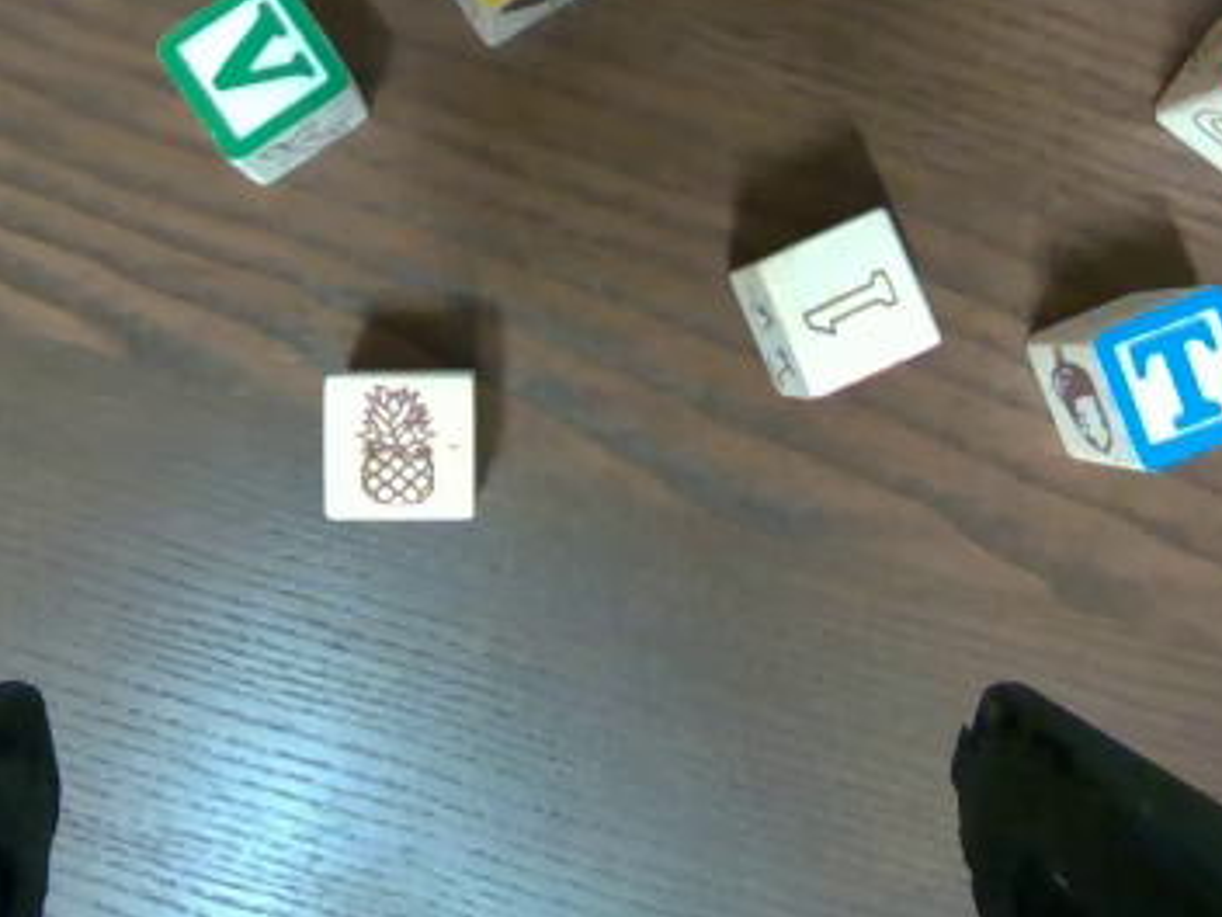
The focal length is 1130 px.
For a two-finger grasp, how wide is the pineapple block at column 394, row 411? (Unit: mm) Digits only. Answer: 30
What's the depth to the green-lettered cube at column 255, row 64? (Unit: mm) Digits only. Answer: 228
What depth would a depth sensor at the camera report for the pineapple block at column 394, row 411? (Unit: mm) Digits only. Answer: 228
